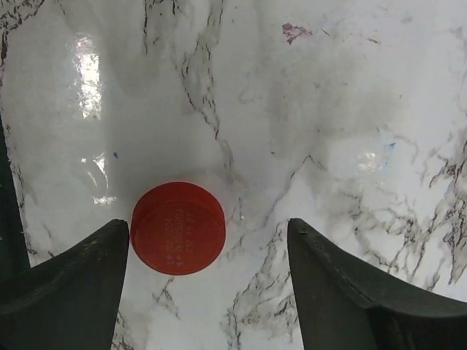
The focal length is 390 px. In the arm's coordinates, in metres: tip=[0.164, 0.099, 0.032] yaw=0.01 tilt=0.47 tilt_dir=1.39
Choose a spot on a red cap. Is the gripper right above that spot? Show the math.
Red cap: pixel (178, 233)
Going straight down, the gripper lands at: (204, 214)
Offset right in the image ~ -0.011 m
Offset up in the image ~ -0.009 m
Image right, in the arm's axes = (cos(yaw), sin(yaw)) = (cos(0.01), sin(0.01)) = (1.000, 0.010)
Image up, in the arm's axes = (-sin(yaw), cos(yaw)) = (-0.010, 1.000)
Move = offset right * image right + offset up * image up = -0.011 * (1.000, 0.010) + (-0.009) * (-0.010, 1.000) = (-0.011, -0.009) m
Goal = tip + move = (0.164, 0.099) + (-0.011, -0.009) = (0.153, 0.090) m
Length of the move = sqrt((-0.011)**2 + (-0.009)**2) = 0.014 m
Lined up (within 0.02 m)? 0.014 < 0.02, so yes
